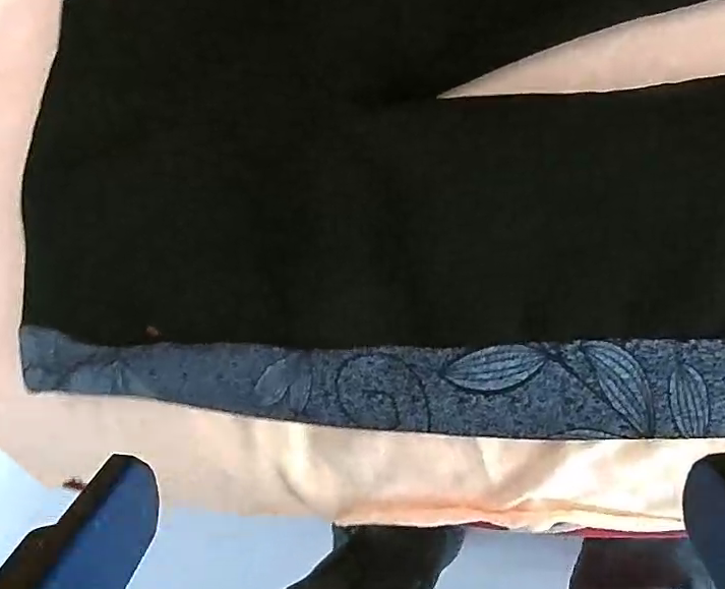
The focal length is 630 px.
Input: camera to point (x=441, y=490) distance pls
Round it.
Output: Approx. 33 centimetres.
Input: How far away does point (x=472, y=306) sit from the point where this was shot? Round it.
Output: Approx. 27 centimetres.
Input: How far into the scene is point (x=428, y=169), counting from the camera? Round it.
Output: Approx. 27 centimetres.
